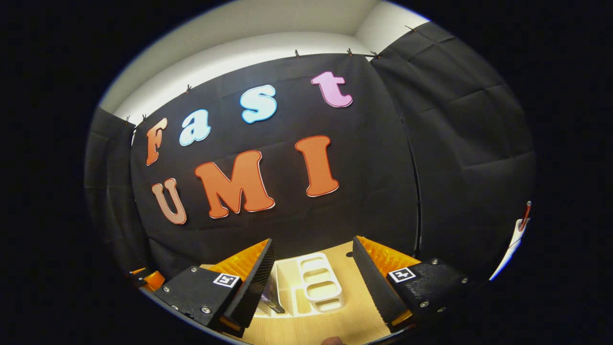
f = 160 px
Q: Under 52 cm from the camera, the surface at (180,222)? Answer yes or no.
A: No
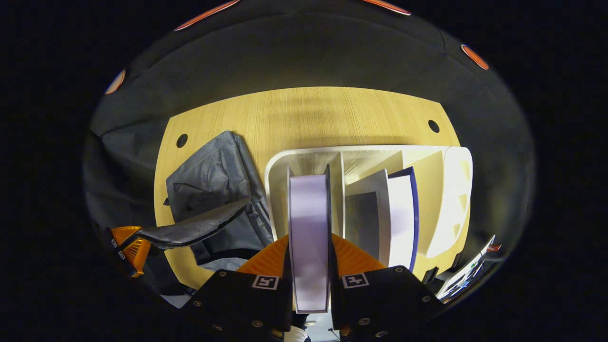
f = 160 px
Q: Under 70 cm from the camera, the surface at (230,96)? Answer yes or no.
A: Yes
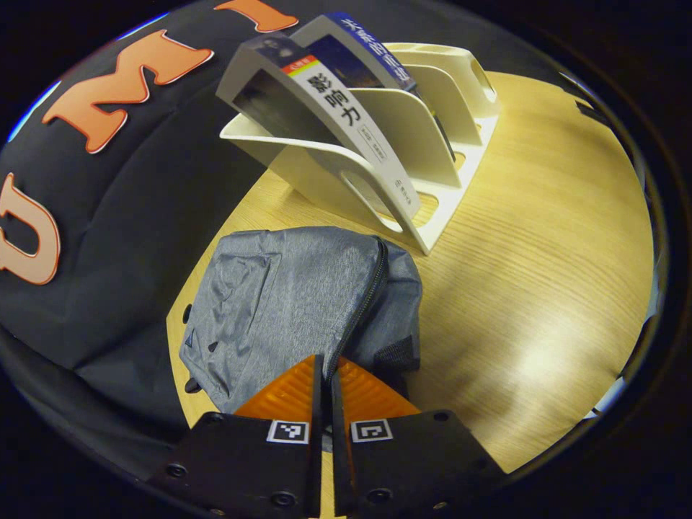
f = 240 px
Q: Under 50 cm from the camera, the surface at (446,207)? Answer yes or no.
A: Yes
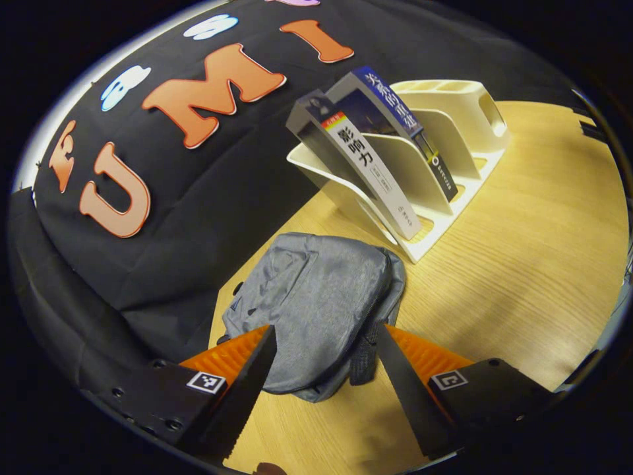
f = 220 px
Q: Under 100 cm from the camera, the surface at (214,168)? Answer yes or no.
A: Yes
